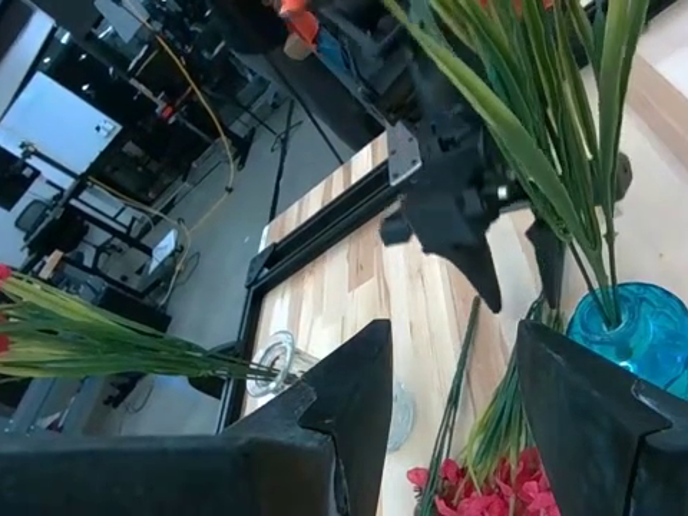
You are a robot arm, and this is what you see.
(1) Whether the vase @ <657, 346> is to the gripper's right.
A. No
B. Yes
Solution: B.
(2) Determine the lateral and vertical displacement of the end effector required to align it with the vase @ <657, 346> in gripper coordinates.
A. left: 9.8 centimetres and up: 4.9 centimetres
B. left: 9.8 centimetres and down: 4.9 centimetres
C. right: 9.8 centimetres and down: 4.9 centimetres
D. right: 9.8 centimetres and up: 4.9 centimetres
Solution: C.
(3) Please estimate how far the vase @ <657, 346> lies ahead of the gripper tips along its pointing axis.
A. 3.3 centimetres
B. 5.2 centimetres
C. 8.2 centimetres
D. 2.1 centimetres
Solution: C.
